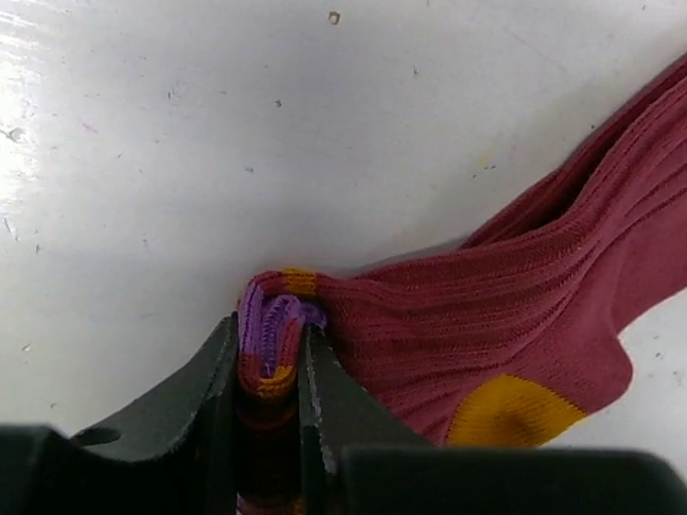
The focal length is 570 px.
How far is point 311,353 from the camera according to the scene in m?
0.116

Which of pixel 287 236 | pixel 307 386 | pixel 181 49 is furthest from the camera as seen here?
pixel 287 236

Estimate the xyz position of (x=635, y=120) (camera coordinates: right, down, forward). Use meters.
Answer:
(0.081, -0.038, 0.163)

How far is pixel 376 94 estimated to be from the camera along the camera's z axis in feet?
0.464

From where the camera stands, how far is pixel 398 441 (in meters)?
0.078

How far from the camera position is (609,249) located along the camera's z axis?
0.572ft

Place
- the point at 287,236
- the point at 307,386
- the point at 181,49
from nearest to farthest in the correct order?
1. the point at 307,386
2. the point at 181,49
3. the point at 287,236

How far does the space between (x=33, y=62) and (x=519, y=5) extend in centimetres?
11.4

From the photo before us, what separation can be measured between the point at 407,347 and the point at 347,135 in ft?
0.204

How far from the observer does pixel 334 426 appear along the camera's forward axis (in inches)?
3.16

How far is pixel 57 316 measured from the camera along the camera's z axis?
13.8 cm

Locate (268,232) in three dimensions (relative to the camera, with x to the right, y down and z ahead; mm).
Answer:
(-20, -7, 148)

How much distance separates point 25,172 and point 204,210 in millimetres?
41

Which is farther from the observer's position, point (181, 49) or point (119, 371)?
point (119, 371)

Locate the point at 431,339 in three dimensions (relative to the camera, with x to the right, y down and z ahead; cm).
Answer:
(2.5, 2.3, 16.4)

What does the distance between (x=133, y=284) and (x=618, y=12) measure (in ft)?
0.474

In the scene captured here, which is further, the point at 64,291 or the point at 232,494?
the point at 64,291

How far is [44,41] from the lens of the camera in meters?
0.112

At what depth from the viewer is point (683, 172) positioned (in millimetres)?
172

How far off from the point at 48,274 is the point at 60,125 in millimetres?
37

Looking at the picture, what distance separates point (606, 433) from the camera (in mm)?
235

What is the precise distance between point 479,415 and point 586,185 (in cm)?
8.0

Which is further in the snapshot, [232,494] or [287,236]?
[287,236]
